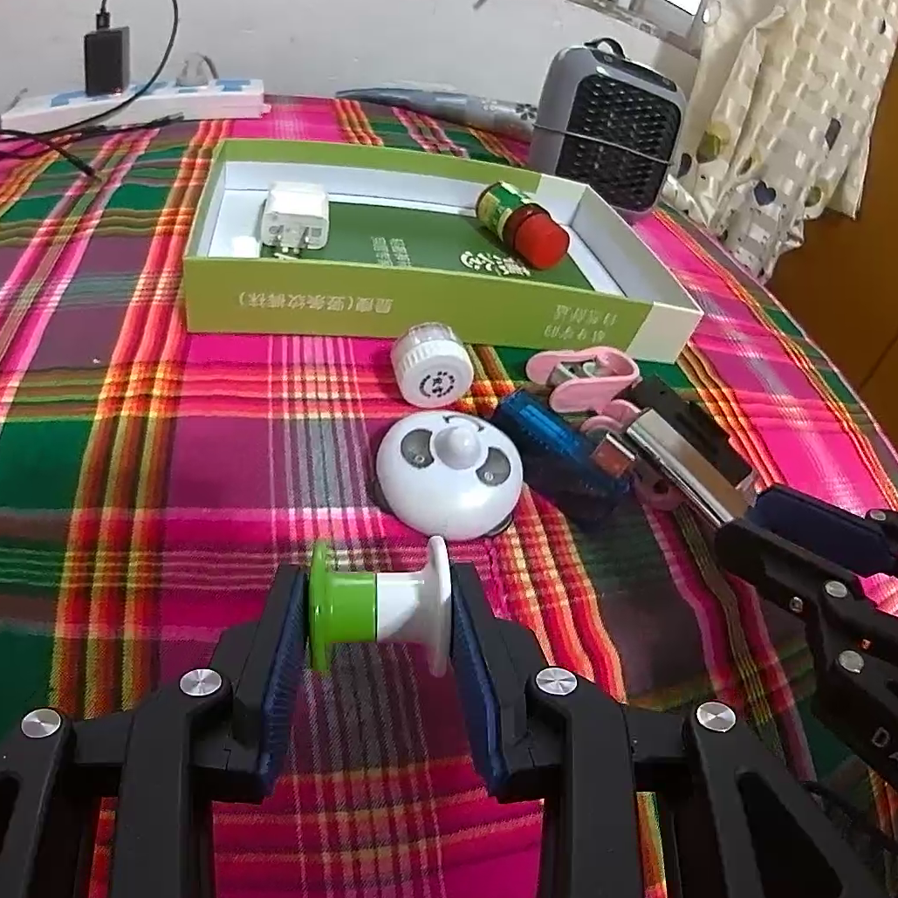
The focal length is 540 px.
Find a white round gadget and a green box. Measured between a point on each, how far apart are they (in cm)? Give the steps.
White round gadget: at (448, 471), depth ~ 15.5 cm
Green box: at (592, 302), depth ~ 21.4 cm
Difference in the image plane ~ 10.1 cm
Depth difference = 21.4 - 15.5 = 5.9 cm
Straight-line distance = sqrt(difference in the image plane**2 + depth difference**2) = sqrt(10.1**2 + 5.9**2) = 11.7 cm
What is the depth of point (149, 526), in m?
0.15
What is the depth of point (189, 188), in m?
0.29
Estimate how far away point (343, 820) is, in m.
0.10
